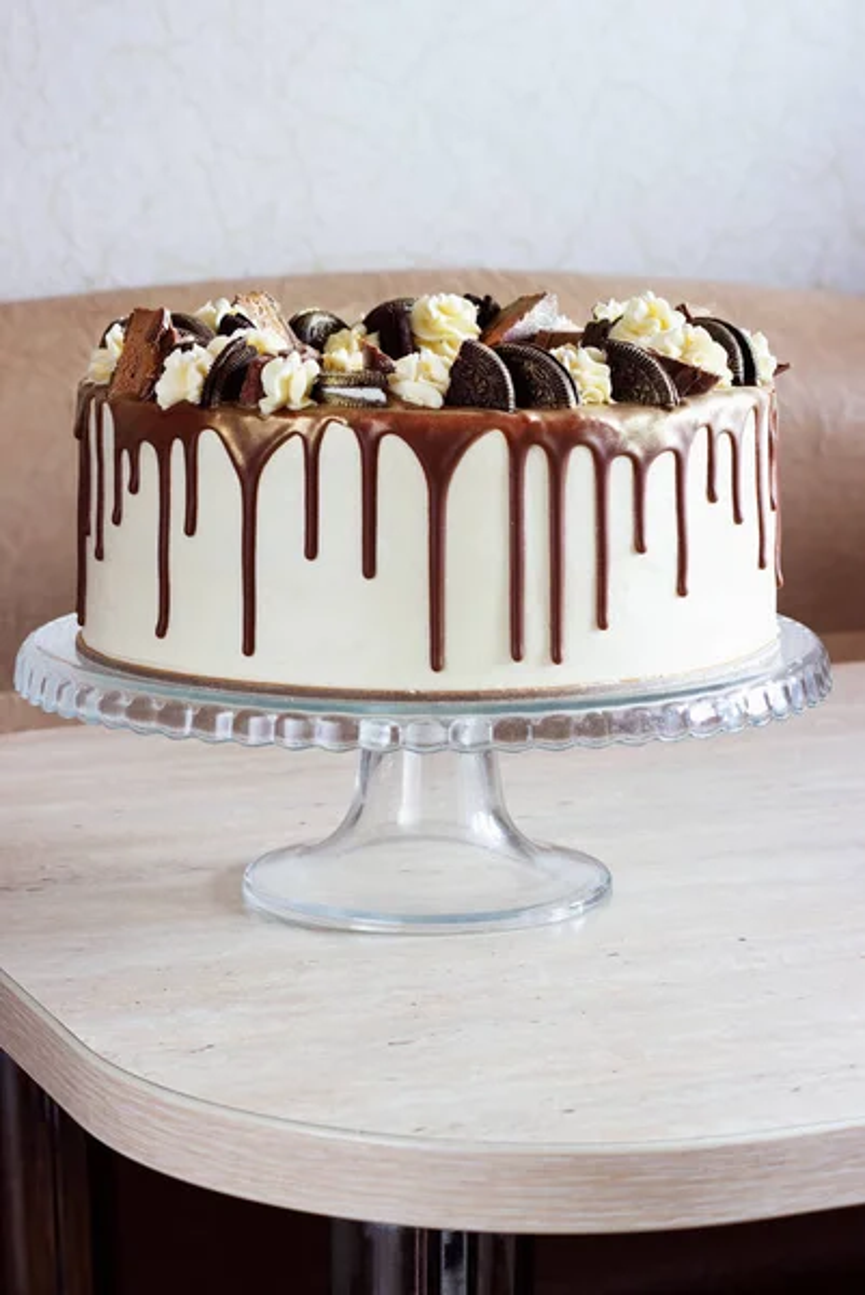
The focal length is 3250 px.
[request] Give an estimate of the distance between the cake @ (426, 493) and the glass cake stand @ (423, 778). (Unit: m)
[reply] 0.20 meters
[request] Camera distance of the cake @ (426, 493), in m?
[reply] 1.26 meters
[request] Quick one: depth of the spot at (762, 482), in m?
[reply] 1.34 meters
